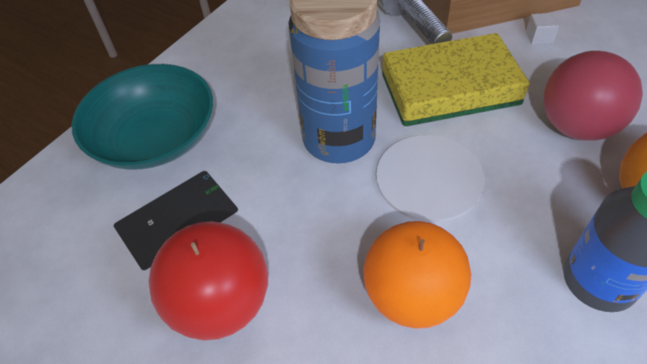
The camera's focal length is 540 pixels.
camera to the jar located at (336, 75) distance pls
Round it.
The jar located at (336, 75) sits about 15 inches away.
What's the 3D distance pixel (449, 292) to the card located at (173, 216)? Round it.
Looks like 9 inches.
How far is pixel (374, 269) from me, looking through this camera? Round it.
Its depth is about 13 inches.
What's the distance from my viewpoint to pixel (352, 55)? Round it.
Estimated at 14 inches.
